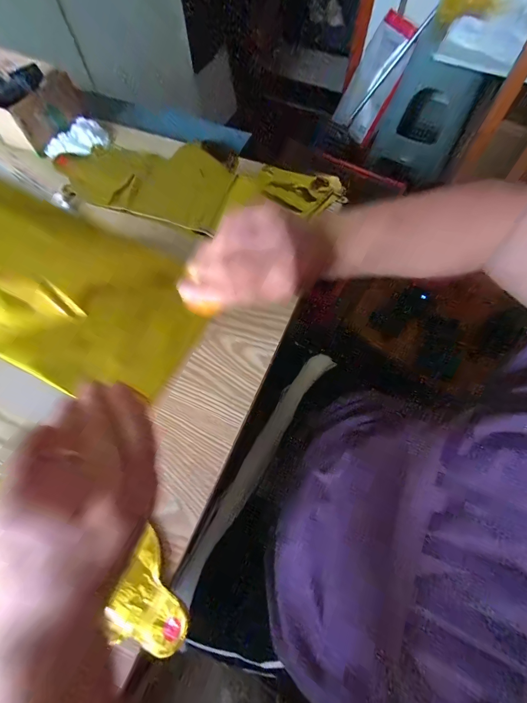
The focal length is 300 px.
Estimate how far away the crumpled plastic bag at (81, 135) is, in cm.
50.1
